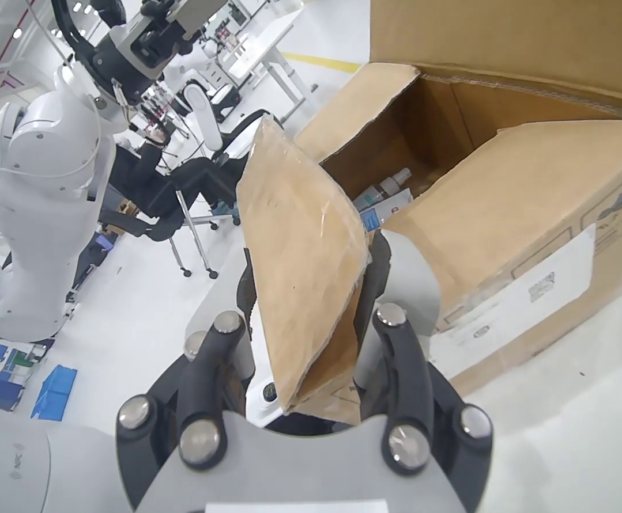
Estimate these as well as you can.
- Which one is deeper in the image, the box at column 530, row 202 or the point at column 308, row 132?
- The point at column 308, row 132
- How far away from the viewer does the point at column 526, row 326 sit?
- 0.17 m
- What is the range offset of the point at column 287, row 103 behind the point at column 113, row 385?
- 0.58 m
- Depth of the point at column 320, row 91 from the viewer?
- 2.43 m
- What's the distance between the box at column 530, row 202 and the point at column 308, row 132?
- 0.25 m
- Tell me which of the point at column 130, row 437 and the point at column 131, row 304 is more distant from the lens.
- The point at column 131, row 304
